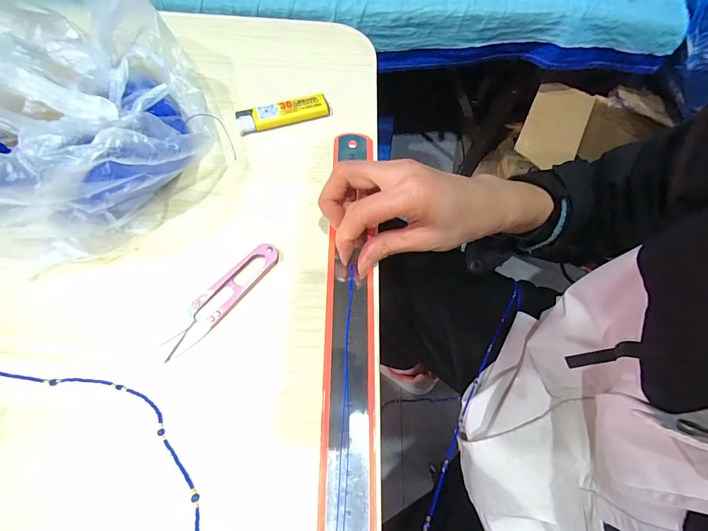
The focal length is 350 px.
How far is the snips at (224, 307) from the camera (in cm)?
24.5
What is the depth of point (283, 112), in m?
0.306
